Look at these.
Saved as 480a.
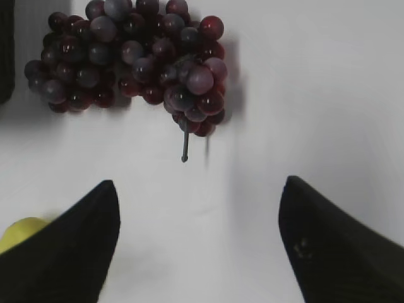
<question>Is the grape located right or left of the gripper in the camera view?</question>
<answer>Left</answer>
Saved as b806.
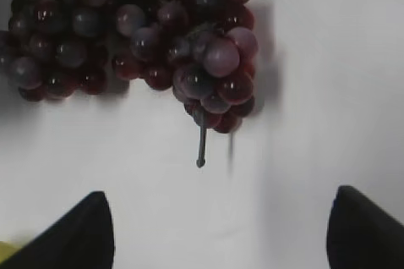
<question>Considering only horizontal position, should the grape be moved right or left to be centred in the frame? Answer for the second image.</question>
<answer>Right</answer>
